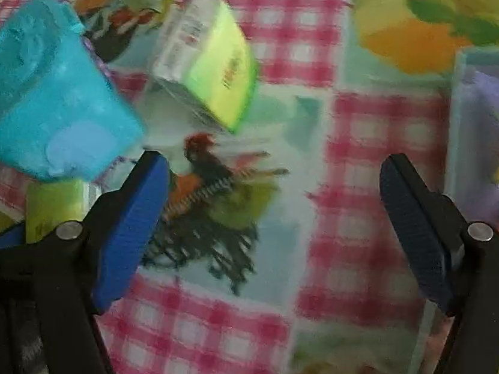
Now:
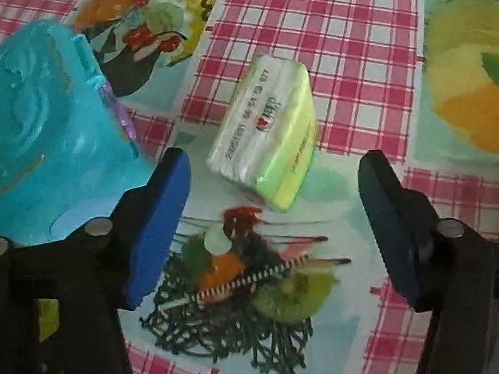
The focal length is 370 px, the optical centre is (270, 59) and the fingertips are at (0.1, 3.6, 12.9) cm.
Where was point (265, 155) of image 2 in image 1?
[192, 62]
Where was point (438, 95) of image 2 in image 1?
[364, 31]
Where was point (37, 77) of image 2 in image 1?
[35, 30]
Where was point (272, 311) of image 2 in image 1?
[223, 219]
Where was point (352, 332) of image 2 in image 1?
[294, 237]
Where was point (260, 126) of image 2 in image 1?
[189, 43]
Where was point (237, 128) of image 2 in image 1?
[173, 46]
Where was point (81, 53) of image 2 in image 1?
[67, 12]
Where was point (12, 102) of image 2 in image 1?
[17, 48]
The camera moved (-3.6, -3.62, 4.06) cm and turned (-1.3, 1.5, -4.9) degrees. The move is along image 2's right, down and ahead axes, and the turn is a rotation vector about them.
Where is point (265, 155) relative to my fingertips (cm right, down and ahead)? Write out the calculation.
In image 1: (192, 62)
Lens distortion: small
Corrected for the turn = (192, 62) rotated by (1.3, -1.5, 4.9) degrees = (182, 46)
Shift in y = 46 - 155 = -109 px
Pixels from centre = 46 - 59 = -13 px
Depth = (focal length × move down - pixels from centre × move ahead) / shift = (370 × (-3.62) - (-13) × 4.06) / (-109) = (-1339.4 - (-52.78)) / (-109) = -1286.62 / (-109) = 11.8 cm
Right of the camera = (x - centre x) × depth / focal length = (265 - 270) × 11.8 / 370 = -0.2 cm
Down from the camera = (y - centre y) × depth / focal length = (155 - 59) × 11.8 / 370 = 3.1 cm
Offset = (right, down, depth) - fingertips = (-0.2, 3.1, 11.8) - (0.1, 3.6, 12.9) = (-0.3, -0.5, -1.1) cm
Would closing now pinch that exact spot? yes
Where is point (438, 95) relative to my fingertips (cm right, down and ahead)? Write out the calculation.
In image 1: (364, 31)
Lens distortion: too large to triangulate
Depth ≈ 18.1 cm
Right of the camera ≈ 8.9 cm
Down from the camera ≈ 1.9 cm
Offset = (right, down, depth) - fingertips = (8.9, 1.9, 18.1) - (0.1, 3.6, 12.9) = (8.8, -1.7, 5.2) cm
Would closing now pinch that exact spot? no
